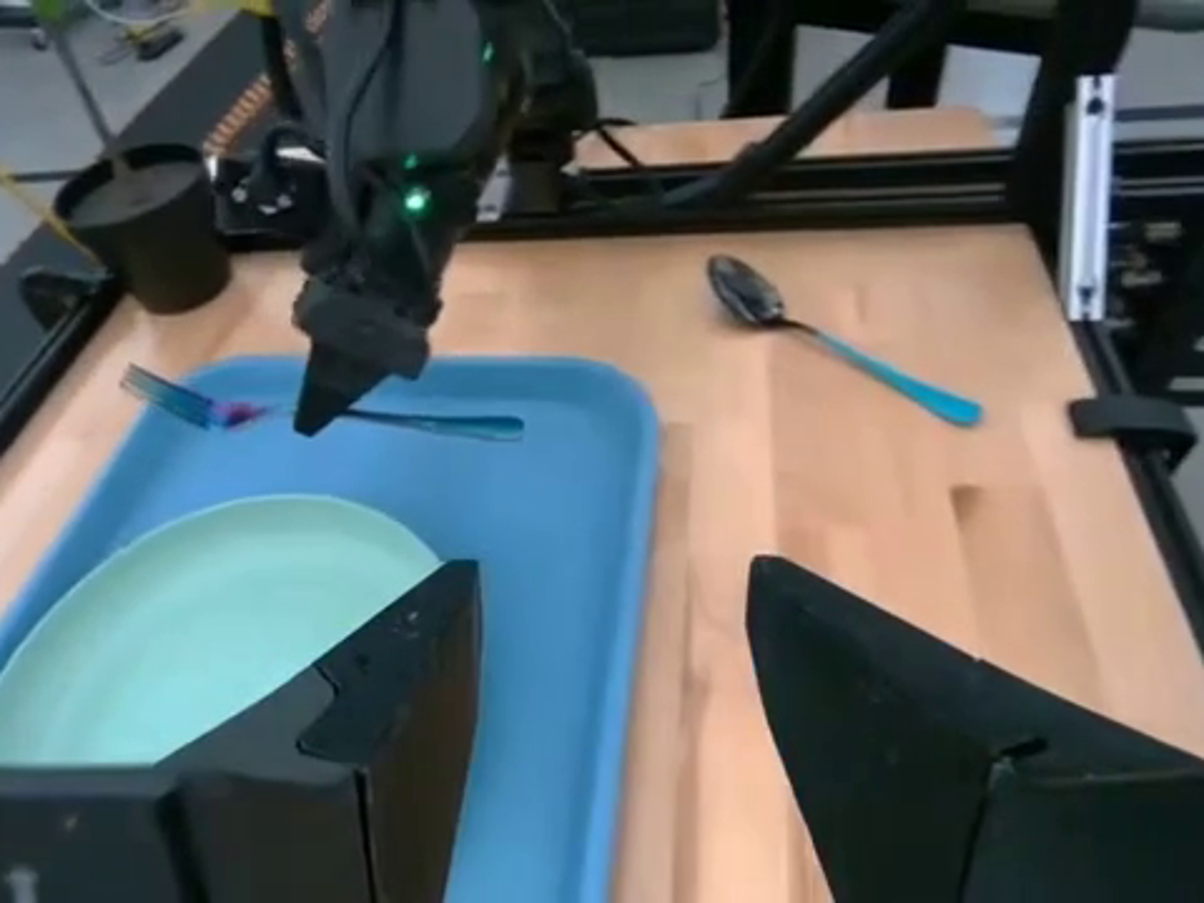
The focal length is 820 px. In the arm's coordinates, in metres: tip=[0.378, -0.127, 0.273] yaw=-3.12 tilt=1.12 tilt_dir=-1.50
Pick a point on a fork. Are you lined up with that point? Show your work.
Fork: pixel (457, 425)
Where the gripper would land if it went straight down: below the image
Error right in the image ≈ -0.093 m
Error up in the image ≈ 0.321 m
Image right, in the arm's axes = (cos(yaw), sin(yaw)) = (cos(-3.12), sin(-3.12)) = (-1.000, -0.022)
Image up, in the arm's axes = (-sin(yaw), cos(yaw)) = (0.022, -1.000)
Move = error right × image right + error up × image up = -0.093 × (-1.000, -0.022) + 0.321 × (0.022, -1.000) = (0.100, -0.319) m
New position = tip + move = (0.378, -0.127) + (0.100, -0.319) = (0.478, -0.446) m
Distance to move = √(0.100² + (-0.319)²) = 0.334 m
Lined up (within 0.02 m)? 0.334 ≥ 0.02, so no
